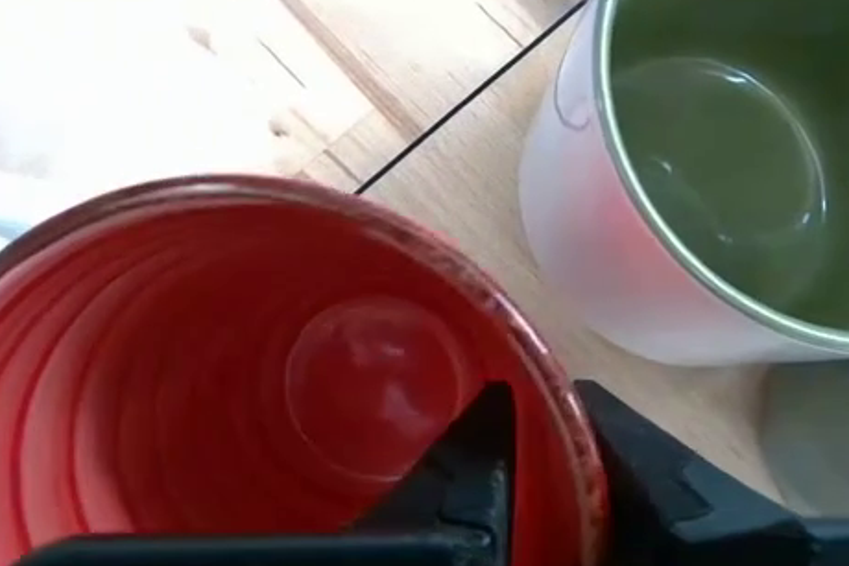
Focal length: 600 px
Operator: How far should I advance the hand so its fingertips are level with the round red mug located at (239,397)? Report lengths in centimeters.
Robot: approximately 2.1 cm
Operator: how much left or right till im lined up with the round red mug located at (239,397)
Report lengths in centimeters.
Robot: left: 6.6 cm
